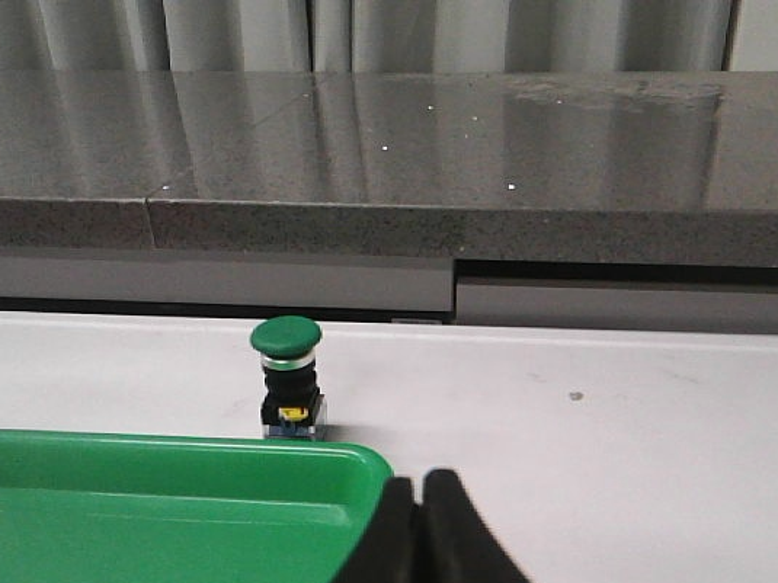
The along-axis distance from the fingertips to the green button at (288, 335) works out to 26.2 centimeters.
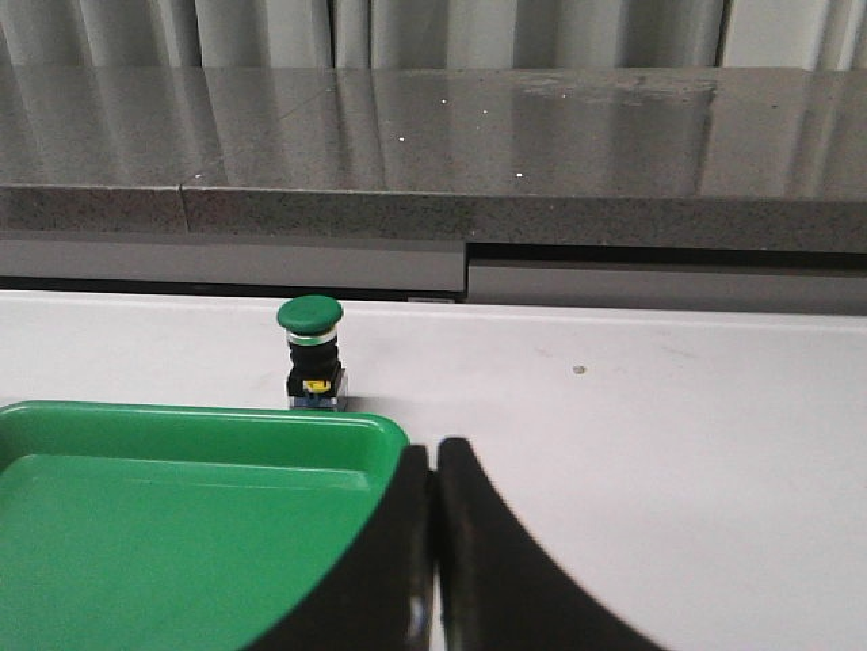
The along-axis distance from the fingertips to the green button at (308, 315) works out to 25.9 centimeters.
